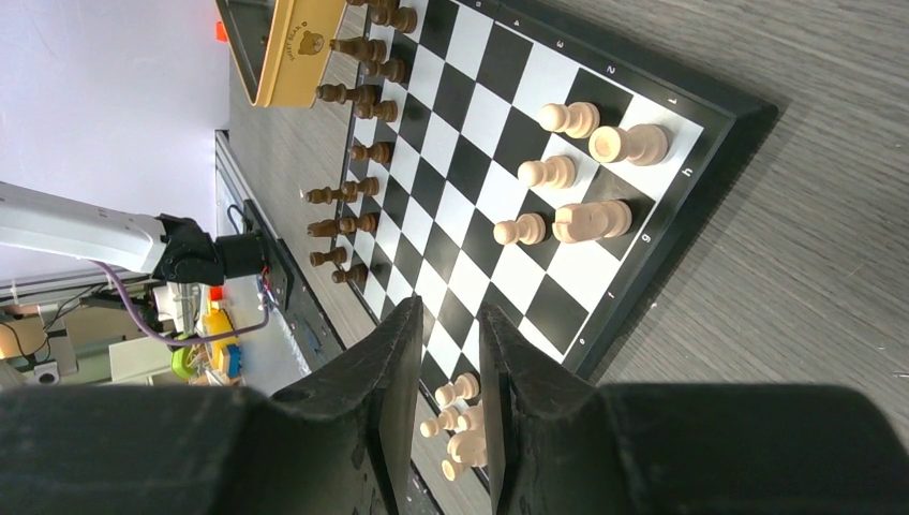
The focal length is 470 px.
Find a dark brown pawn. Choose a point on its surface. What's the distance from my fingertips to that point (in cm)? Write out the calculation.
Where the fingertips would meet: pixel (447, 311), depth ≈ 14.9 cm
Dark brown pawn: pixel (336, 256), depth ≈ 43.6 cm
Ahead = object depth - fingertip depth = 43.6 - 14.9 = 28.7 cm
Right of the fingertips ≈ -11.1 cm
Down from the fingertips ≈ -1.8 cm
Total distance = sqrt(ahead^2 + right^2 + down^2) = sqrt(28.7^2 + (-11.1)^2 + (-1.8)^2) = 30.8 cm
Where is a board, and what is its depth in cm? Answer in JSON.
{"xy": [500, 58], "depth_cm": 24.5}
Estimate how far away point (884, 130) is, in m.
0.14
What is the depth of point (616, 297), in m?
0.21
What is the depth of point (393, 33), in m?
0.32
